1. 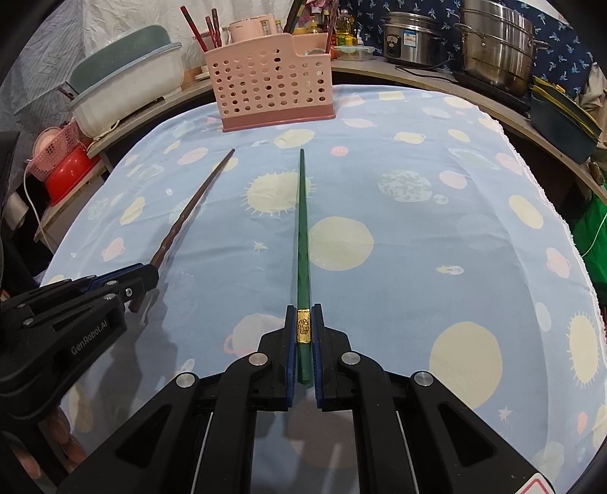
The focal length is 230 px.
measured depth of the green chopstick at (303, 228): 17 cm
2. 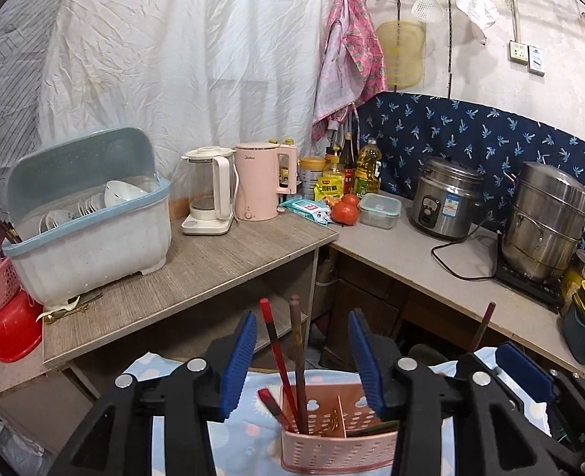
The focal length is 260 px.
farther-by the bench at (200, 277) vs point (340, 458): 32 cm
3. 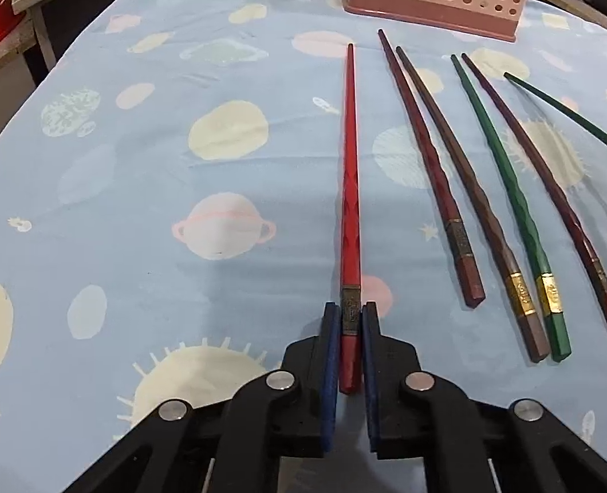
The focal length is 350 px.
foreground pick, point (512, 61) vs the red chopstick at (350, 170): the red chopstick at (350, 170)
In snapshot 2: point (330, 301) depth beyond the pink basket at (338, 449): 83 cm
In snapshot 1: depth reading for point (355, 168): 22 cm
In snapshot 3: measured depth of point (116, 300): 13 cm
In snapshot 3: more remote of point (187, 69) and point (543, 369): point (187, 69)
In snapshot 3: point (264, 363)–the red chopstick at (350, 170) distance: 10 cm
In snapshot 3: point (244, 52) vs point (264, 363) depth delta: 11 cm
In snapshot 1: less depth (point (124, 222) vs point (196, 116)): point (124, 222)
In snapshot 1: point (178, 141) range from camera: 34 cm
